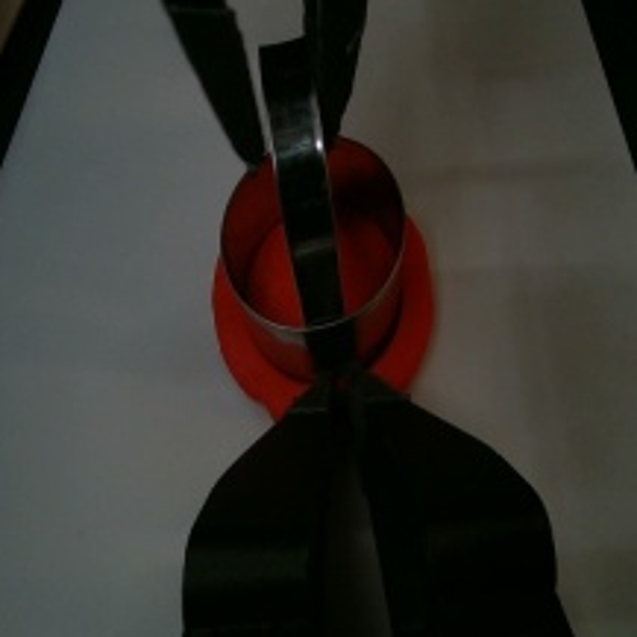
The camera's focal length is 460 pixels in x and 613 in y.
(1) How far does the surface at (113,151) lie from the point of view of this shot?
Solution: 8.1 inches.
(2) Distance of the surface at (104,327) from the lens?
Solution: 6.8 inches.
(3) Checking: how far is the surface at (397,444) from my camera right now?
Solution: 3.8 inches.
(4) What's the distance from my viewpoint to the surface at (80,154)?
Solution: 8.2 inches.
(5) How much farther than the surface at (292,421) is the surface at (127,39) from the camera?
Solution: 4.7 inches.
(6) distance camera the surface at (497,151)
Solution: 7.0 inches.
